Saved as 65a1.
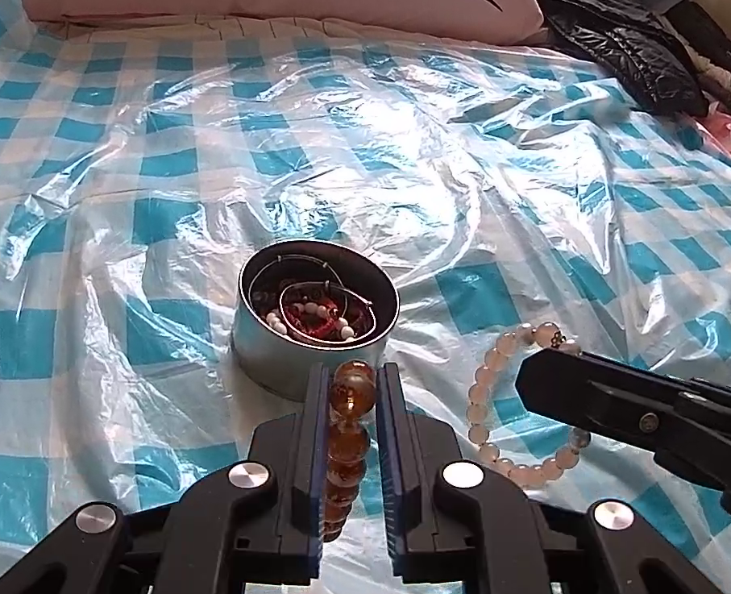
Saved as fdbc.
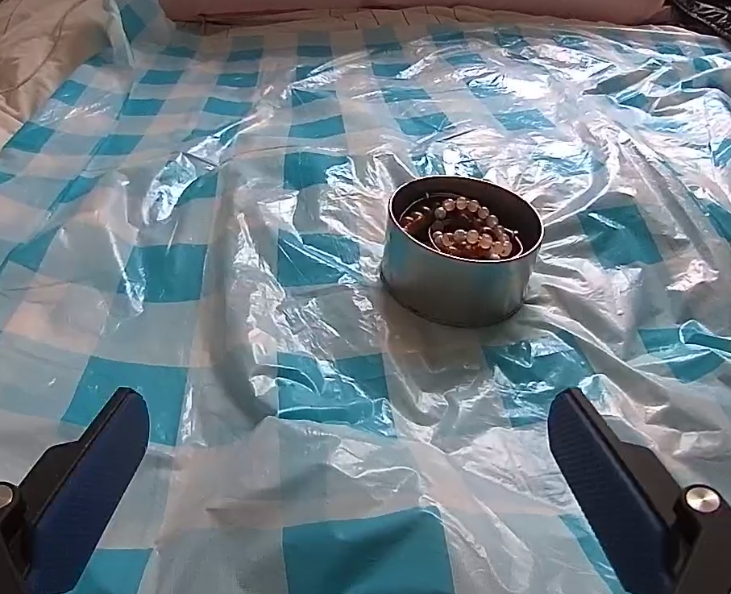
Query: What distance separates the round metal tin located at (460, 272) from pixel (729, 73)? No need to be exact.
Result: 0.77 m
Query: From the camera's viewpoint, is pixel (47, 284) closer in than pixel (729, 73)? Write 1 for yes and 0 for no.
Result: 1
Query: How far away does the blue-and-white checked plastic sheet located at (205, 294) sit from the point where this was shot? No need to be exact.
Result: 0.30 m
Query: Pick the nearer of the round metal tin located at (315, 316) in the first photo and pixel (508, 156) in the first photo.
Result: the round metal tin located at (315, 316) in the first photo
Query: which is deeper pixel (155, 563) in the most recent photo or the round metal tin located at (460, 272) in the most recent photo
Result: the round metal tin located at (460, 272) in the most recent photo
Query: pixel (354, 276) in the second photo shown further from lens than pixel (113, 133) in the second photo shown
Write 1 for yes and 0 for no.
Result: 0
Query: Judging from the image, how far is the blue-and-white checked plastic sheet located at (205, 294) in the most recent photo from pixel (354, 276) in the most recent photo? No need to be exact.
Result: 0.09 m
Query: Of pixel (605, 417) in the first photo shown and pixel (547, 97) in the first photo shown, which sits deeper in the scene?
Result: pixel (547, 97) in the first photo shown
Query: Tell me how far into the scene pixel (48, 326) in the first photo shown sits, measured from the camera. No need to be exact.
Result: 0.27 m
